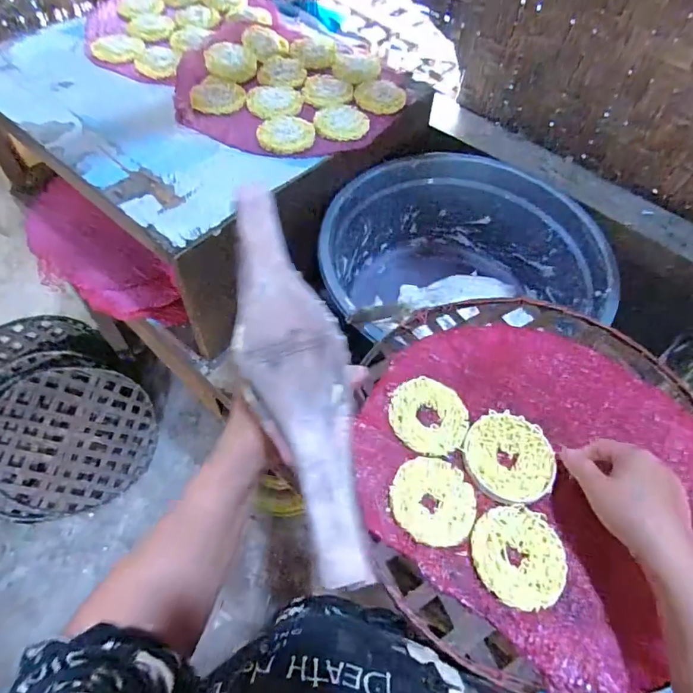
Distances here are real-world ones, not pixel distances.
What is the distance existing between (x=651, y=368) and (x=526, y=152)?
572mm

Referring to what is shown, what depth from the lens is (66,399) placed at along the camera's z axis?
50.86 inches

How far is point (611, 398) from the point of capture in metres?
0.50

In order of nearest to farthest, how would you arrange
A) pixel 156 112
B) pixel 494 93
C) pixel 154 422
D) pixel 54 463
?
pixel 156 112
pixel 494 93
pixel 54 463
pixel 154 422

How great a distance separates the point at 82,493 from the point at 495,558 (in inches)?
50.79

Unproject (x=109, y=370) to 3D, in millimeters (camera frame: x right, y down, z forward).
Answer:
(-686, 70, 1359)

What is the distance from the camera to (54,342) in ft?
4.32

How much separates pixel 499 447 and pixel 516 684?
0.19 metres

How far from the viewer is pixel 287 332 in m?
0.29

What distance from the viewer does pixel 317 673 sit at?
0.27 m

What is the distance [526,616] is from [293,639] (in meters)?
0.20

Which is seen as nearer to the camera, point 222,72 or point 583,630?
point 583,630

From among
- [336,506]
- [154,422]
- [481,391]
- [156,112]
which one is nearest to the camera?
[336,506]

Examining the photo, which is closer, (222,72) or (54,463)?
(222,72)

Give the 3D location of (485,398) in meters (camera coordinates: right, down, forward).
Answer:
(0.148, 0.055, 0.497)

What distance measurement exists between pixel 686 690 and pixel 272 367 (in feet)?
1.13

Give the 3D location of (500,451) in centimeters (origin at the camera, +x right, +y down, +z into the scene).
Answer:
(15.1, 10.3, 46.0)

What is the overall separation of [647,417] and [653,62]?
1.904ft

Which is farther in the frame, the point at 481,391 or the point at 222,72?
the point at 222,72

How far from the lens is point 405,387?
0.49 metres

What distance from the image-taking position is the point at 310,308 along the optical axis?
0.30m

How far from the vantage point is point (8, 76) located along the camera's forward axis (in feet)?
2.35

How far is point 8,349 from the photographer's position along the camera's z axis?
3.994 feet
